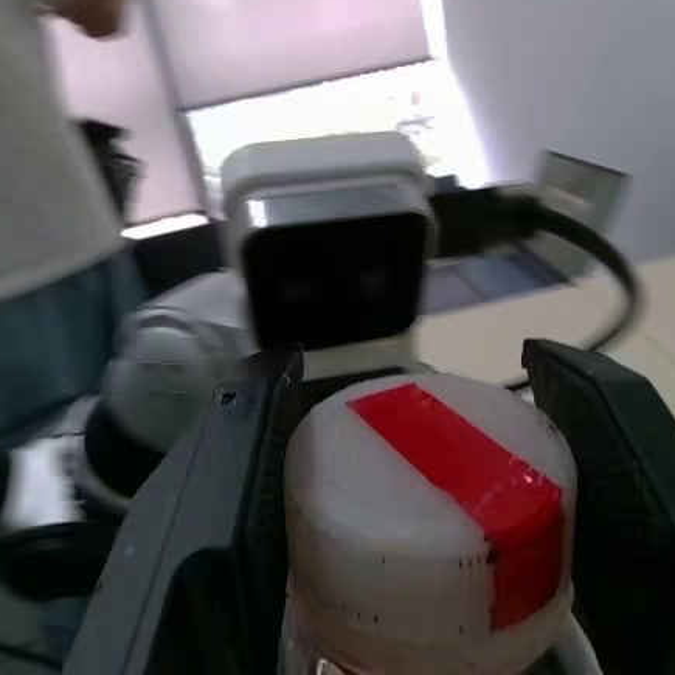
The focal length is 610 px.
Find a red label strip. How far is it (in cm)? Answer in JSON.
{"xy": [512, 503], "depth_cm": 6.9}
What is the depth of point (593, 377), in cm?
7.9
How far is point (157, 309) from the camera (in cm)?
22.2
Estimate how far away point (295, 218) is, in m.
0.115
